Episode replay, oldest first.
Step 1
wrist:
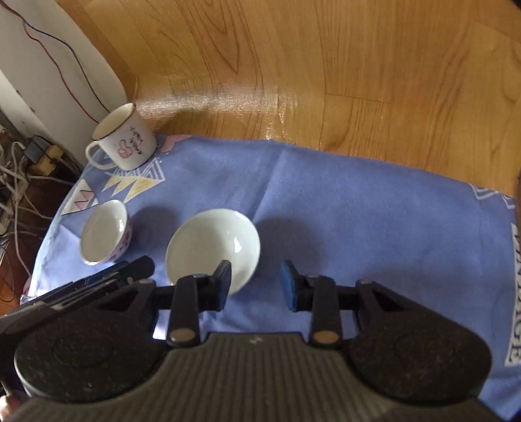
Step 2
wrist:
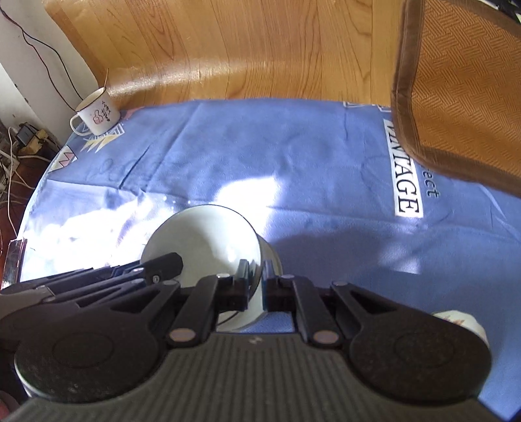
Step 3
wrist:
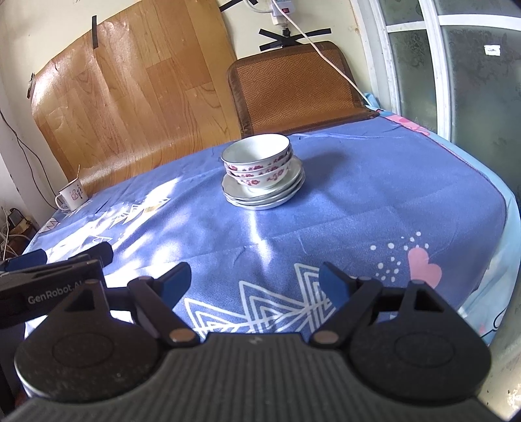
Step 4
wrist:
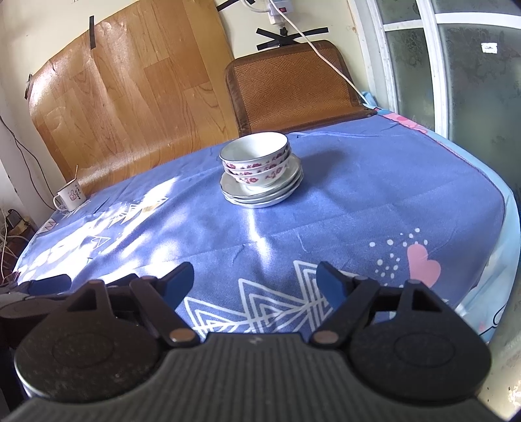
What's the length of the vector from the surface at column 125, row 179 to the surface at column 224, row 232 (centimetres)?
Approx. 59.4 cm

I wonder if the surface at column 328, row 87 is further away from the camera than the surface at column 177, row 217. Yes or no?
Yes

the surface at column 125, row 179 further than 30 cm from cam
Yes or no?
Yes

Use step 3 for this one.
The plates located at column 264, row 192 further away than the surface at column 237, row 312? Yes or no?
Yes

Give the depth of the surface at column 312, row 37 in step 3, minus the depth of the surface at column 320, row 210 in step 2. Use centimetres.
33.8 cm

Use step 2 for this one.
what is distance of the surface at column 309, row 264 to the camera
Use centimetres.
Approx. 22.1 cm

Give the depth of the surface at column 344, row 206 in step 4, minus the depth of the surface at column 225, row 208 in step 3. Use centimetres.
-7.2 cm

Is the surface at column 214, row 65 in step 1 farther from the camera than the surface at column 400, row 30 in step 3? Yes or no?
No

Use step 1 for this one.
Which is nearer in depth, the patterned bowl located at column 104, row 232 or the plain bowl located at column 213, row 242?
The plain bowl

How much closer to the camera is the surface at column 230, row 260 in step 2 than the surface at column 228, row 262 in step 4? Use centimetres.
9.5 cm

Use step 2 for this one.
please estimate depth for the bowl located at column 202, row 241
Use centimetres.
Approx. 17.1 cm

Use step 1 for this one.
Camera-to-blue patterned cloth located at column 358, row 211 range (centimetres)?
Approx. 23.5 cm

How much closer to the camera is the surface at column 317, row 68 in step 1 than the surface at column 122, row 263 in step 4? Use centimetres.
5.0 cm

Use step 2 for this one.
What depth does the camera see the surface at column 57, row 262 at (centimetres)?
Approx. 29.1 cm

